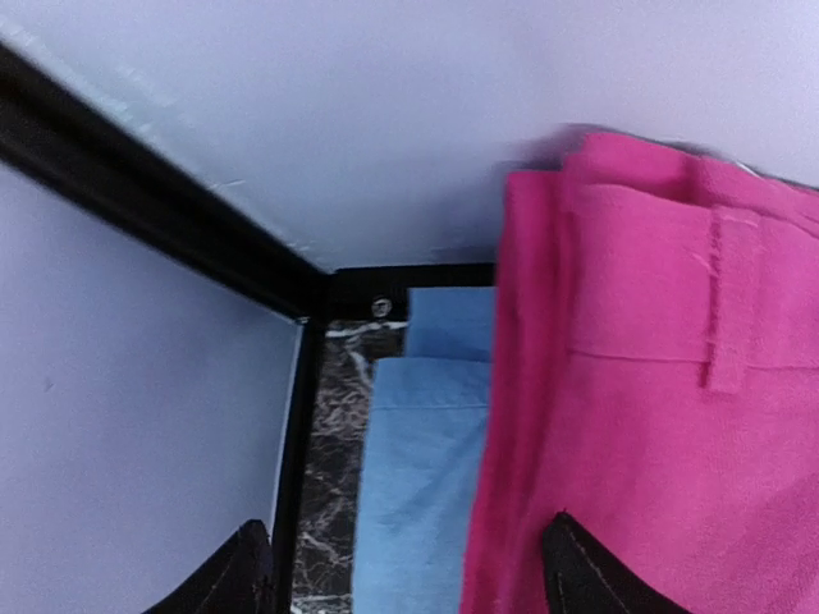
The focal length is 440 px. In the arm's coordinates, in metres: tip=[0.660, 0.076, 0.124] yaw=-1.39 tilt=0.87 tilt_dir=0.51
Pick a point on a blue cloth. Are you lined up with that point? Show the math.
Blue cloth: pixel (430, 395)
Where the gripper would land if it went straight down: (461, 520)
Gap right in the image ≈ -0.011 m
Gap up in the image ≈ 0.046 m
Image right, in the arm's axes = (cos(yaw), sin(yaw)) = (cos(-1.39), sin(-1.39)) = (0.180, -0.984)
Image up, in the arm's axes = (-sin(yaw), cos(yaw)) = (0.984, 0.180)
Move = gap right × image right + gap up × image up = -0.011 × (0.180, -0.984) + 0.046 × (0.984, 0.180) = (0.043, 0.019) m
New position = tip + move = (0.660, 0.076) + (0.043, 0.019) = (0.703, 0.095) m
Distance to move = √(0.043² + 0.019²) = 0.047 m
Lined up (within 0.02 m)? 0.047 ≥ 0.02, so no
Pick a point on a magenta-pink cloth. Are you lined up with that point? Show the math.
Magenta-pink cloth: pixel (655, 377)
Where the gripper would land if it went straight down: (461, 520)
Gap right in the image ≈ 0.060 m
Gap up in the image ≈ 0.033 m
Image right, in the arm's axes = (cos(yaw), sin(yaw)) = (cos(-1.39), sin(-1.39)) = (0.180, -0.984)
Image up, in the arm's axes = (-sin(yaw), cos(yaw)) = (0.984, 0.180)
Move = gap right × image right + gap up × image up = 0.060 × (0.180, -0.984) + 0.033 × (0.984, 0.180) = (0.043, -0.053) m
New position = tip + move = (0.660, 0.076) + (0.043, -0.053) = (0.703, 0.023) m
Distance to move = √(0.043² + (-0.053)²) = 0.068 m
Lined up (within 0.02 m)? 0.068 ≥ 0.02, so no
